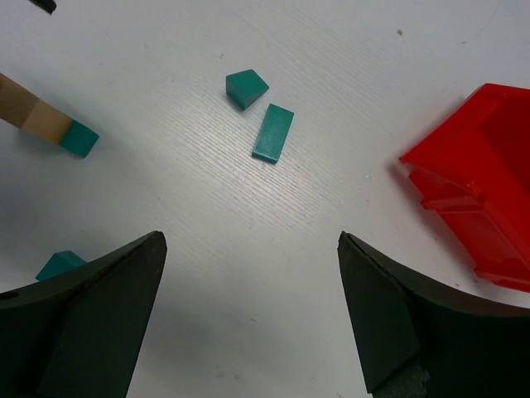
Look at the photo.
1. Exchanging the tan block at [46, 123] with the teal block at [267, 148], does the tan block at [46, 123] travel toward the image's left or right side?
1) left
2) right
2
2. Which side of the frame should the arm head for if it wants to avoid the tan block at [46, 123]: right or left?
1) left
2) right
2
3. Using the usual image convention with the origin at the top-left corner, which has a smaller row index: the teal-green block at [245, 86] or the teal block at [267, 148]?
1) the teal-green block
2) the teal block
1
